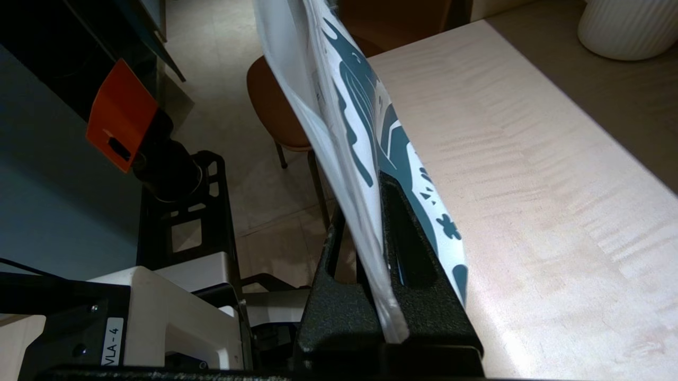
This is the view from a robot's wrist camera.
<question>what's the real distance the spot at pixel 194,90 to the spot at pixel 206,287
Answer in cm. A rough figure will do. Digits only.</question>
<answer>165</answer>
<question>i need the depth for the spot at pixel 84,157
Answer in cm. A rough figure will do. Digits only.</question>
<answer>98</answer>
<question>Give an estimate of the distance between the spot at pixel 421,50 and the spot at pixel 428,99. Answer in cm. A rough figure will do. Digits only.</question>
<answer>9</answer>
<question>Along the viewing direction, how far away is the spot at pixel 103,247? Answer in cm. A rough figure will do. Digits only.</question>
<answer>105</answer>
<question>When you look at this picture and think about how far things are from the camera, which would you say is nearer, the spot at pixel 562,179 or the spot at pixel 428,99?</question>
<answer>spot at pixel 562,179</answer>
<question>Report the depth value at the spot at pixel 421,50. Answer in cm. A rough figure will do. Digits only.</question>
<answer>43</answer>
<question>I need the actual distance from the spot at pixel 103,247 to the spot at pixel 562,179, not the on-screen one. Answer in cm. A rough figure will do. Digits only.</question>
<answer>121</answer>
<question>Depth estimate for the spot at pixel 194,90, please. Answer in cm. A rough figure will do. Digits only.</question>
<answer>186</answer>
